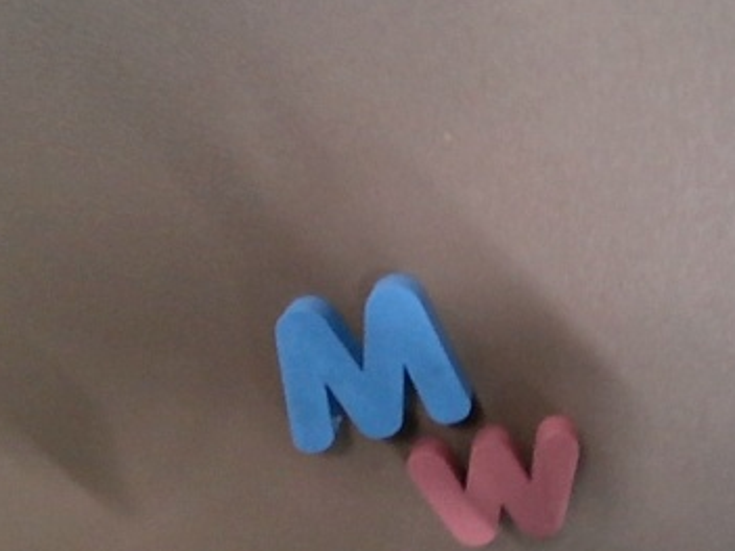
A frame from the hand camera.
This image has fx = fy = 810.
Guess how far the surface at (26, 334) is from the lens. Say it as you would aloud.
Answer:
eighteen centimetres
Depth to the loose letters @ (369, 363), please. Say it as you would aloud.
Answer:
sixteen centimetres
